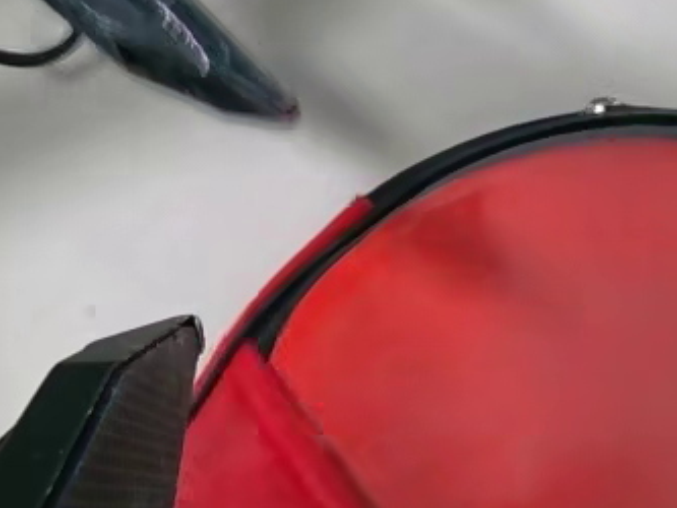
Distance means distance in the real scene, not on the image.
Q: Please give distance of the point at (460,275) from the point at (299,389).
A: Approximately 5.2 centimetres
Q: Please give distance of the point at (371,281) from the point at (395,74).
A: Approximately 9.4 centimetres
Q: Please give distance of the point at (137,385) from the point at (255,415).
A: Approximately 11.8 centimetres
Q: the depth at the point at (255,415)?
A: Approximately 19.7 centimetres
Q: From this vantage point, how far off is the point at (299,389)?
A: Approximately 20.4 centimetres
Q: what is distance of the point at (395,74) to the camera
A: Approximately 28.0 centimetres
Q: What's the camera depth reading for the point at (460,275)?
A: Approximately 21.5 centimetres
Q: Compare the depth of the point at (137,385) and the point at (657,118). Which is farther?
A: The point at (657,118)
